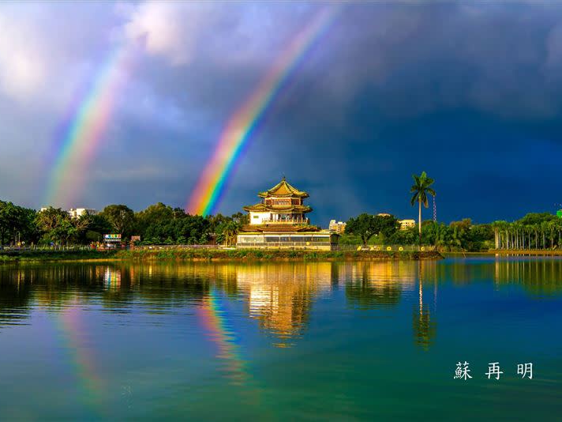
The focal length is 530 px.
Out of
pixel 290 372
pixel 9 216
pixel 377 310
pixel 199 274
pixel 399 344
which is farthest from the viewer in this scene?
pixel 9 216

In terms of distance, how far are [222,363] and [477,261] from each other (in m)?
64.6

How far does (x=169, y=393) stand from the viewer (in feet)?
35.4

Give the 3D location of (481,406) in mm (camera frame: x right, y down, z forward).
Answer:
(3797, 3709, 9982)

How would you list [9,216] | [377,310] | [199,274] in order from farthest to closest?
[9,216] > [199,274] > [377,310]

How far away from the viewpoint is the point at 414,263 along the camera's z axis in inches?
2535

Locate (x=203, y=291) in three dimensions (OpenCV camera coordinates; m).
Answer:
(-4.48, 4.62, 30.64)

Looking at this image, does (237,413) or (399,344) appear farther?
(399,344)

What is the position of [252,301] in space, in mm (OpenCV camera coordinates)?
(-1340, 4341, 25452)

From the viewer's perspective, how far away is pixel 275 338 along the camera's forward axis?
631 inches

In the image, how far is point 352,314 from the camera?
20792 millimetres

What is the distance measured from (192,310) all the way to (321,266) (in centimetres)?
3756

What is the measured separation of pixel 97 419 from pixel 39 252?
216 ft

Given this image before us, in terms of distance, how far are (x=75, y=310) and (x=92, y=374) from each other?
11.4 metres

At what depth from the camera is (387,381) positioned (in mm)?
11620

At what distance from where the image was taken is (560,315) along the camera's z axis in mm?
20354

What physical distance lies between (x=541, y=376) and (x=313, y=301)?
14.0m

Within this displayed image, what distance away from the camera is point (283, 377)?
39.1ft

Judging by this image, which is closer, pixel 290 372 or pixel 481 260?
pixel 290 372

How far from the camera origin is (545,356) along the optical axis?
13.8m

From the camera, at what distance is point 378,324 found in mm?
18545

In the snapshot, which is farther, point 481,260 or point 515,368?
point 481,260

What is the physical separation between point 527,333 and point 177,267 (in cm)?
4657
